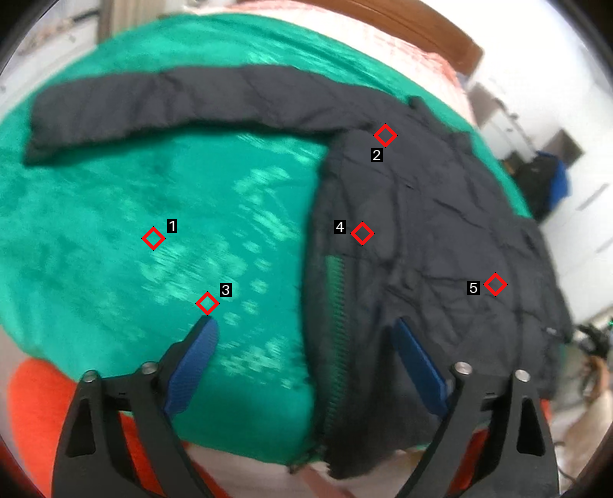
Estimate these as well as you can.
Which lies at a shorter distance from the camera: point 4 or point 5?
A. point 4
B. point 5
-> A. point 4
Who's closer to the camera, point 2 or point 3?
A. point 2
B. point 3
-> B. point 3
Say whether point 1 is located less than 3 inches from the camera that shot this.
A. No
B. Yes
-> A. No
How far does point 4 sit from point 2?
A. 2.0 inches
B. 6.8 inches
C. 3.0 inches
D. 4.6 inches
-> B. 6.8 inches
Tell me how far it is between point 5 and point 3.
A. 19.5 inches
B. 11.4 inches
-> B. 11.4 inches
